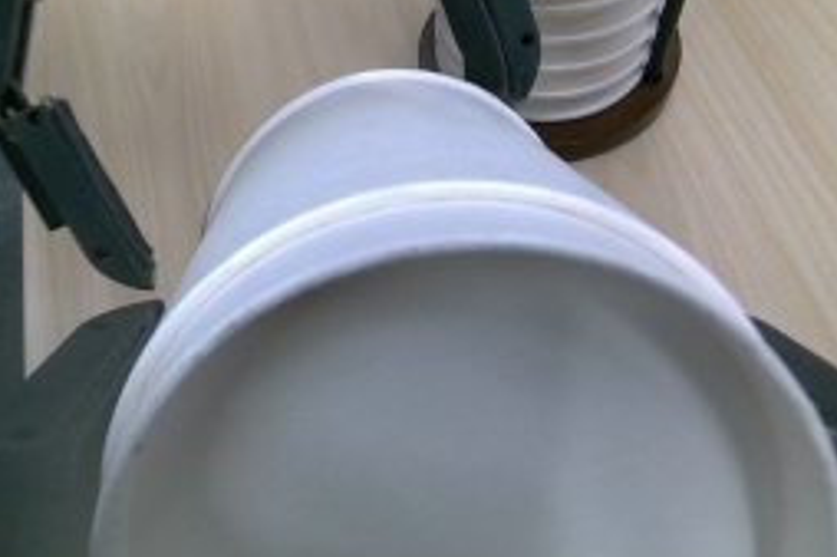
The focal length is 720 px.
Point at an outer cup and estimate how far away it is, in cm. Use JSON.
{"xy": [472, 482], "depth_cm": 7.0}
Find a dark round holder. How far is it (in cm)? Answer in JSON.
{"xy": [591, 133], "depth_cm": 27.7}
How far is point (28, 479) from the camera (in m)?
0.066
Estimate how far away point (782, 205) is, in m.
0.265
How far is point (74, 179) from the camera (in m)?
0.132
